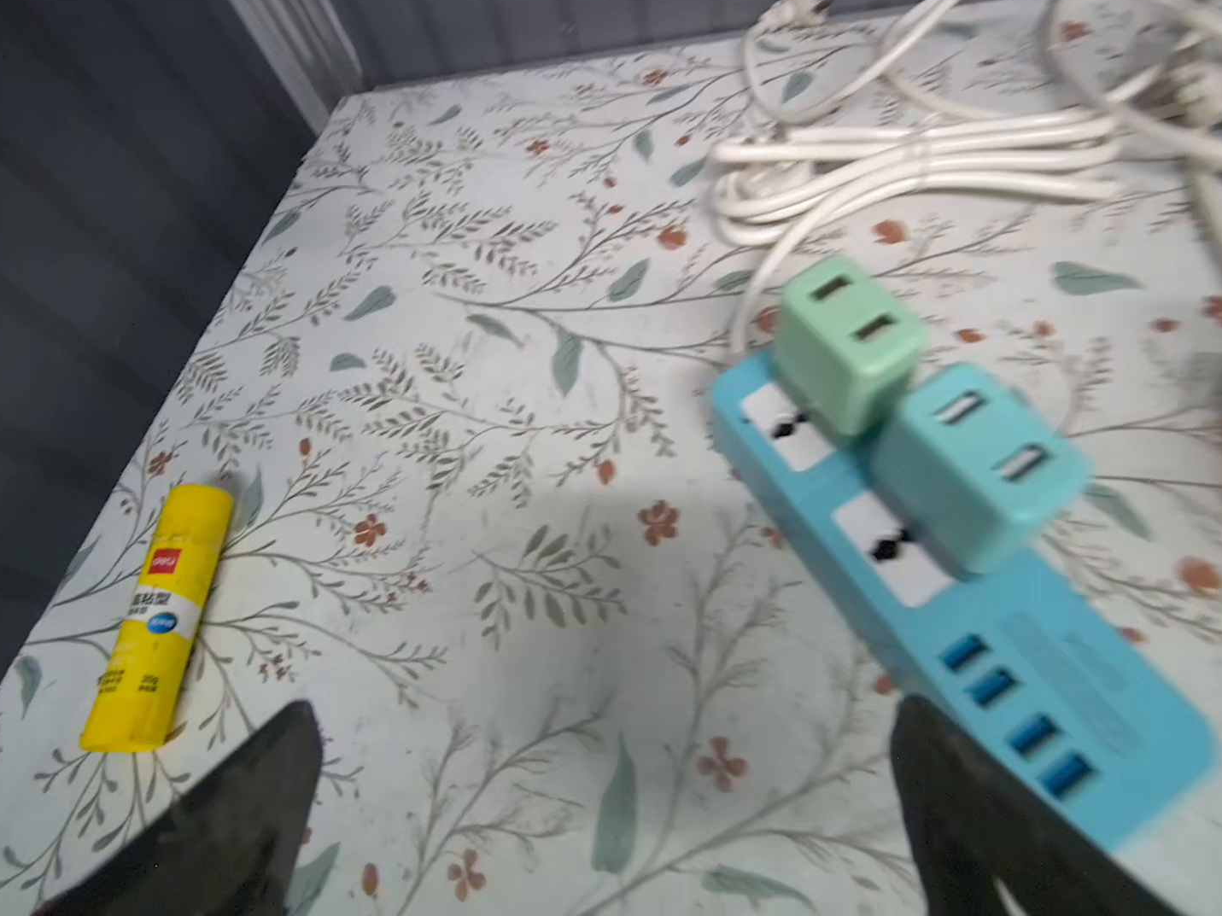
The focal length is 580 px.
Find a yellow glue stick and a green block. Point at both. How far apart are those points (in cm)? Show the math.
Yellow glue stick: at (134, 708), depth: about 21.3 cm
Green block: at (851, 337), depth: about 16.5 cm
Offset in the image plane: about 27.4 cm
Depth offset = 21.3 - 16.5 = 4.8 cm
Distance = sqrt(offset in the image plane^2 + depth offset^2) = sqrt(27.4^2 + 4.8^2) = 27.8 cm
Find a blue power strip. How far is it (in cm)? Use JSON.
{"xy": [993, 644], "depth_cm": 15.9}
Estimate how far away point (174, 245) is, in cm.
37.6
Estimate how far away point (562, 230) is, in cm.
33.0
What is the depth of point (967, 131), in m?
0.264
